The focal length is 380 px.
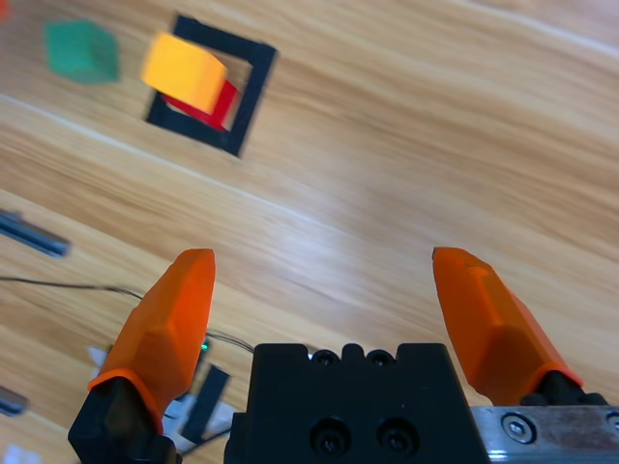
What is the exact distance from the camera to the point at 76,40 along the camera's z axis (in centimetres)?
31.6

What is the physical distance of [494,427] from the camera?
74 millimetres

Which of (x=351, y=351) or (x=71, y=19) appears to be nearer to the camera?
(x=351, y=351)

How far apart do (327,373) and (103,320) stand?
38.2cm

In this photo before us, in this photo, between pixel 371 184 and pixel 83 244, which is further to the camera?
pixel 83 244

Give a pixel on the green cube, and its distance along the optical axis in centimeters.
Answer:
[82,50], 31.6 centimeters

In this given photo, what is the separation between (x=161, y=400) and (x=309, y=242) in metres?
0.259

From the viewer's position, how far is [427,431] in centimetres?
6.8

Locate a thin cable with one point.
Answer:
(58, 282)

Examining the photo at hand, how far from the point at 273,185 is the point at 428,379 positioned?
289 mm

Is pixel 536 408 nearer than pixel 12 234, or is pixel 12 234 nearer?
pixel 536 408

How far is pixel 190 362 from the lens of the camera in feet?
0.367

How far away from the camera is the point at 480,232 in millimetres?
330

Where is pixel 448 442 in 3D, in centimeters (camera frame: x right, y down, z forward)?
(2.4, 3.5, 6.6)

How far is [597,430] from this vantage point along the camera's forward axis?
0.074m

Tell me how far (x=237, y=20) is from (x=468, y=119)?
221mm

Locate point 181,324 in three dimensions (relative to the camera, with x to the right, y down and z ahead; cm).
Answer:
(-3.7, 2.4, 10.9)

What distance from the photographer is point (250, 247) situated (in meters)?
0.360

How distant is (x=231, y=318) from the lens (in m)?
0.371
